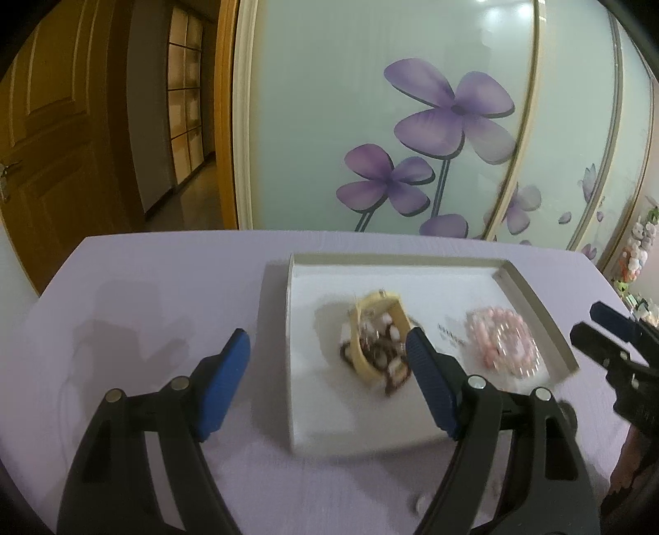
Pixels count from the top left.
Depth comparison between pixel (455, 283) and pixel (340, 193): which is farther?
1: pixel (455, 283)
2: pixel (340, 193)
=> 2
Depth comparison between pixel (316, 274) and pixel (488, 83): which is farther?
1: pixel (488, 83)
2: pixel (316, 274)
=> 1
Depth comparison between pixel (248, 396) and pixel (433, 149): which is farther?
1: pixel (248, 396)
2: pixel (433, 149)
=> 2
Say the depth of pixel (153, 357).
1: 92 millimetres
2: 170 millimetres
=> 2
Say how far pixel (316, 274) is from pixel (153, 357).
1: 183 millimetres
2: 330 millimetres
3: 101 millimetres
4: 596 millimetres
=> 1
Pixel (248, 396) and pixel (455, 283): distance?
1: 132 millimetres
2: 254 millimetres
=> 2
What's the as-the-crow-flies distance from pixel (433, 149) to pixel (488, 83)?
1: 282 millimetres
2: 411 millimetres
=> 1
